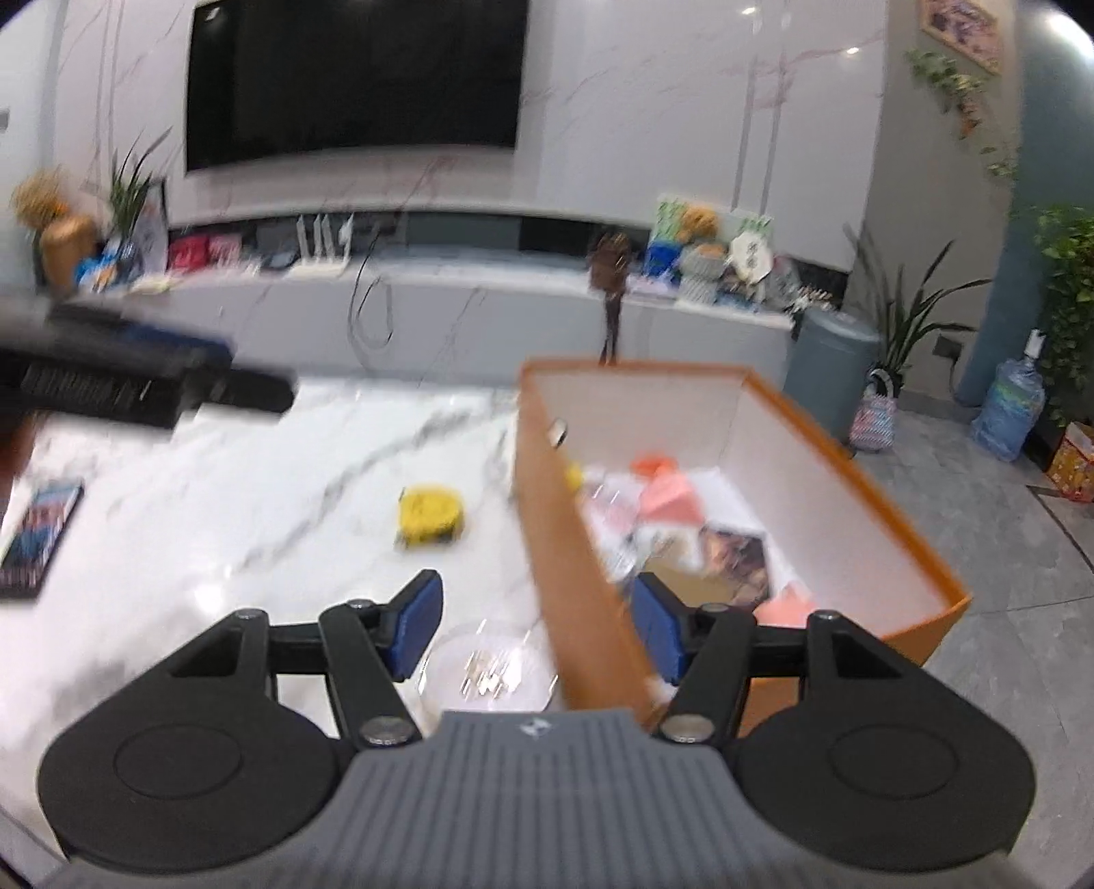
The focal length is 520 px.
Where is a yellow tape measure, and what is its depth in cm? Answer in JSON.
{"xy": [431, 515], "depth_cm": 37.2}
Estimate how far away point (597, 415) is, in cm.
42.6
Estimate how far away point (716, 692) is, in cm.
6.6
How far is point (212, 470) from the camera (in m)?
0.417
